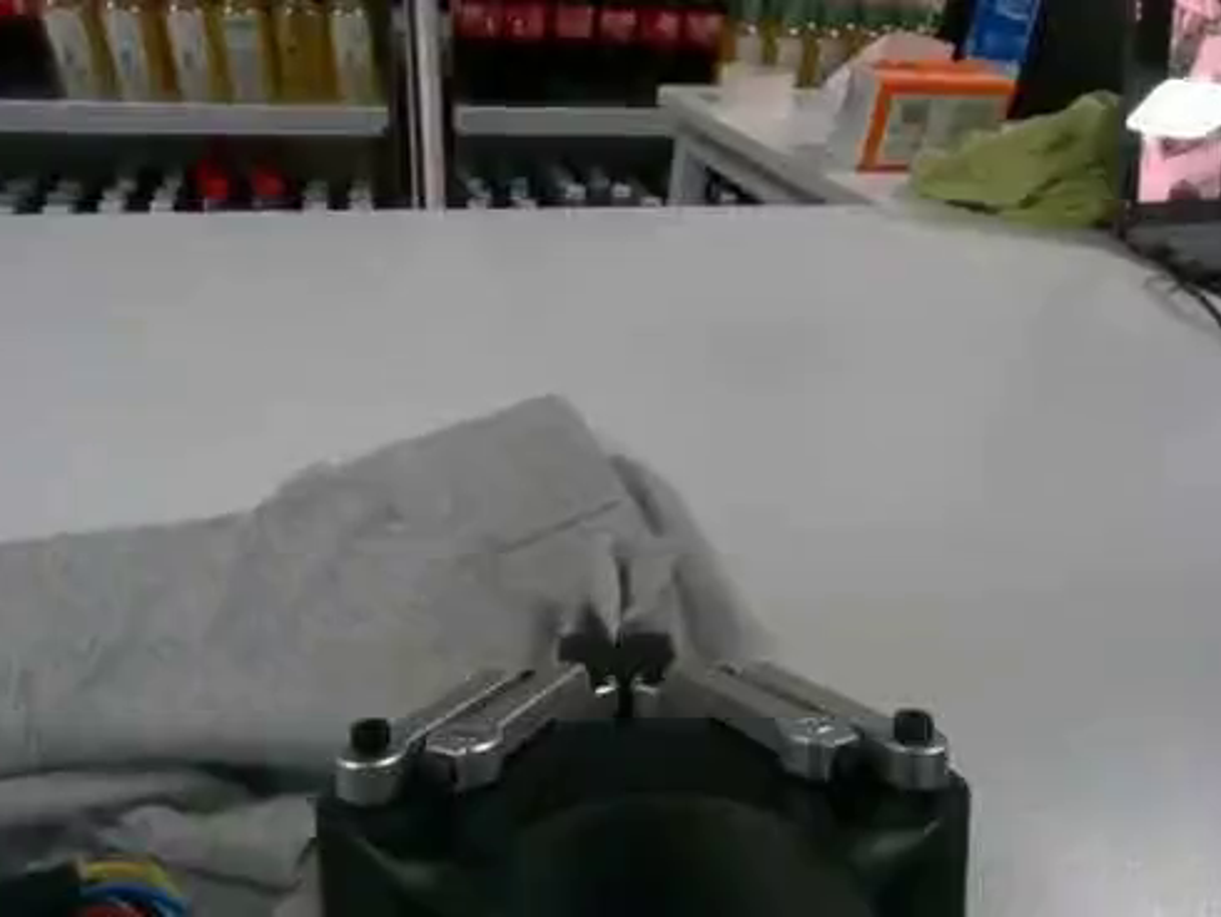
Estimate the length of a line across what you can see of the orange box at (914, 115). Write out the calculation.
Real size ≈ 15.9 cm
Endpoints: (840, 115), (1005, 115)
Apparent size = 1005 - 840 = 165 px
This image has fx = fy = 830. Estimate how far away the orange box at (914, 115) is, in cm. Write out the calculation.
Distance = focal length × real size / apparent size = 830 × 15.9 / 165 = 80.0 cm
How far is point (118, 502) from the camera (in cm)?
28.8
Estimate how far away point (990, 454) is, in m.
0.359
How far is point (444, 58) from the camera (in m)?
1.110
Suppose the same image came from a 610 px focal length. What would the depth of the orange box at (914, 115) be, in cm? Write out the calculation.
Distance = focal length × real size / apparent size = 610 × 15.9 / 165 = 58.8 cm
